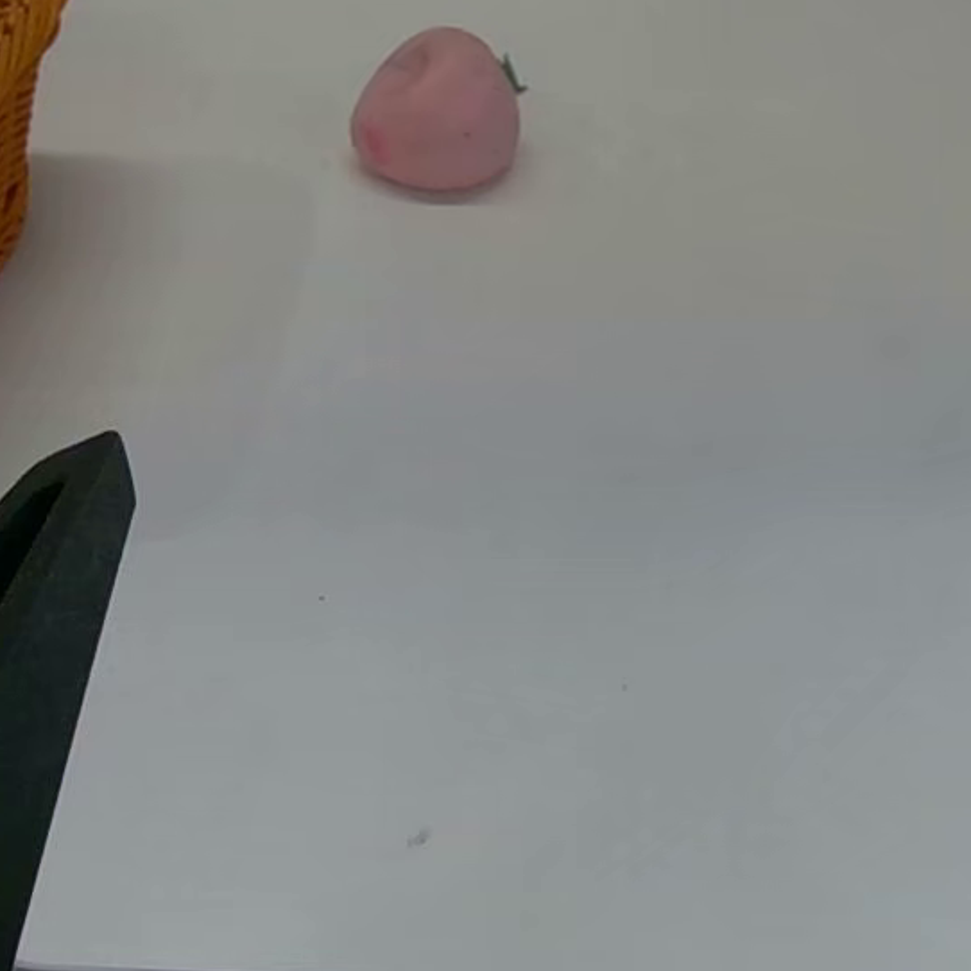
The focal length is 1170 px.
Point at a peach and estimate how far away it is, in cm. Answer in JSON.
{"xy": [436, 108], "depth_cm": 39.4}
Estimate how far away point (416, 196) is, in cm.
41.0
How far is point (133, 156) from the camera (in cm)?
41.8
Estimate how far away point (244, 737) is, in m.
0.266
